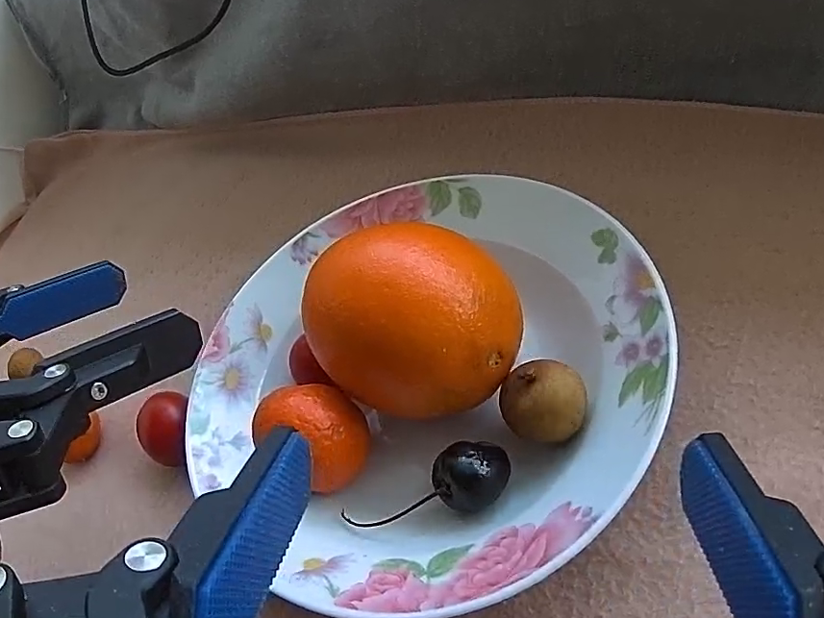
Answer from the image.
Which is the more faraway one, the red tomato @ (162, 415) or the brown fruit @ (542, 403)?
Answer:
red tomato
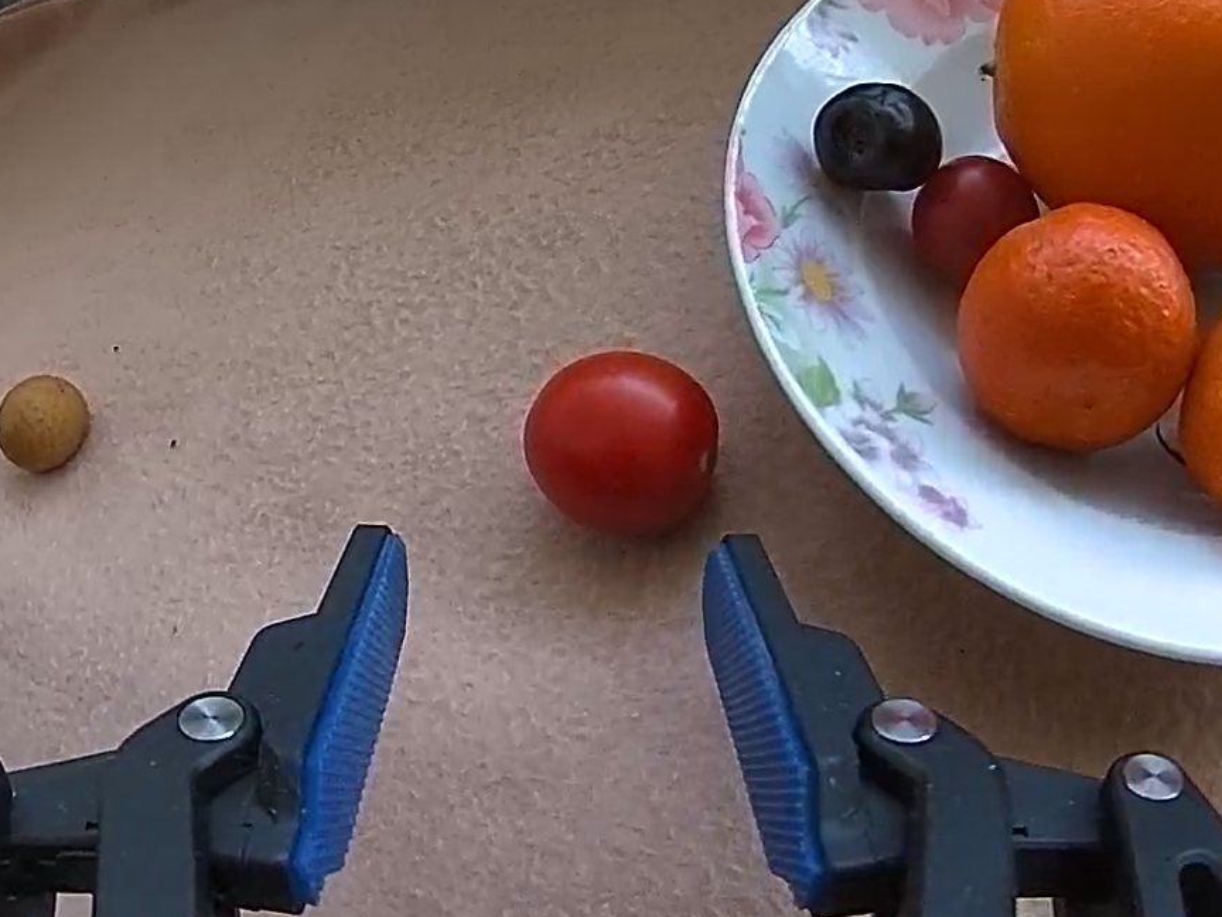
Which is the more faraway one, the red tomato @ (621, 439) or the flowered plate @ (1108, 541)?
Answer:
red tomato
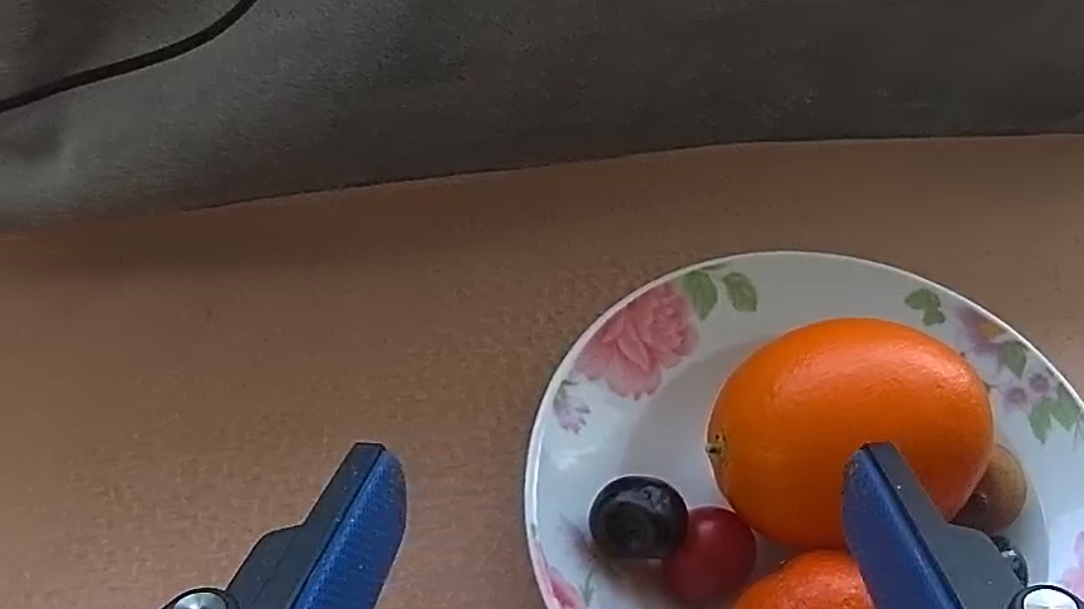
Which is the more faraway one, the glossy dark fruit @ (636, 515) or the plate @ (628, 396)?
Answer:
plate
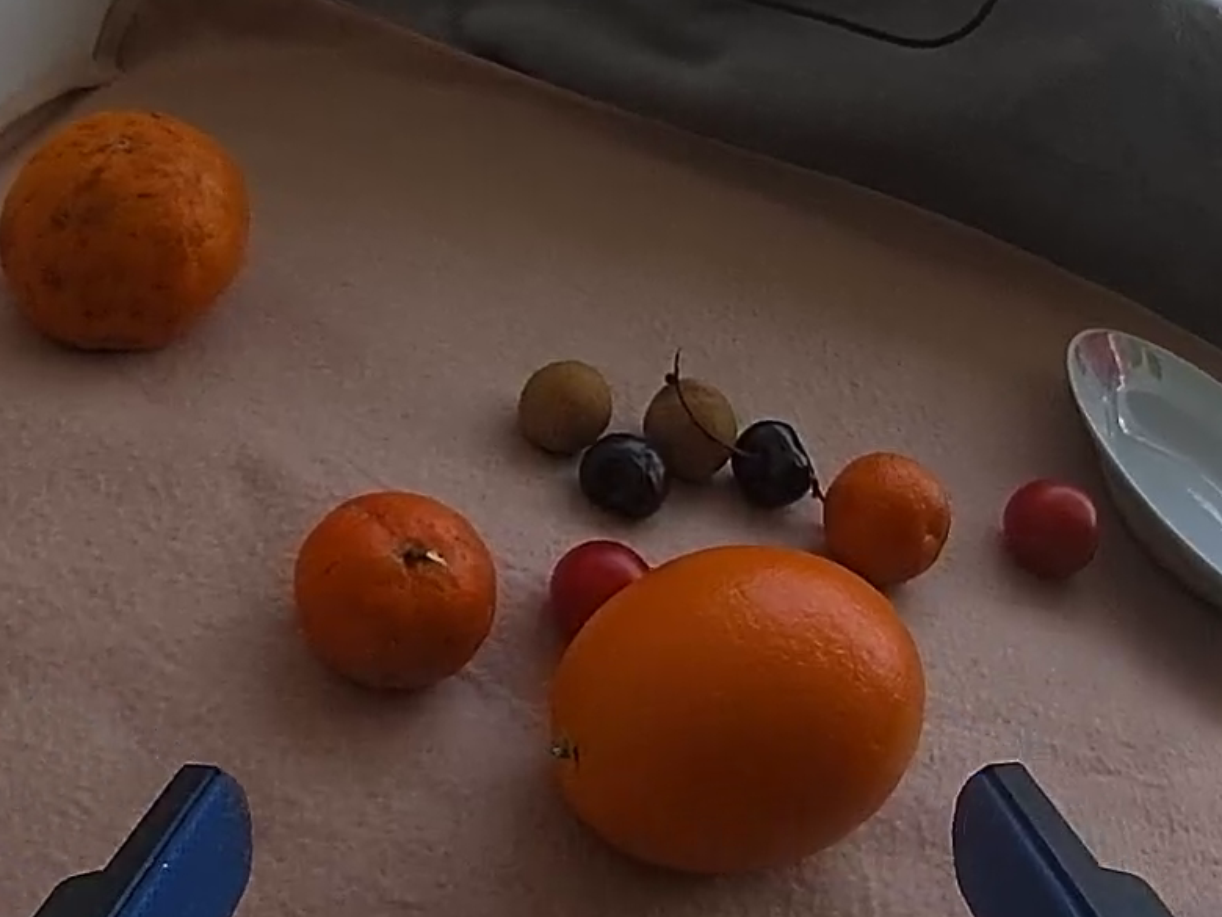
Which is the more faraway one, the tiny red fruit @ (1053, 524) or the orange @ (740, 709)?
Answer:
tiny red fruit
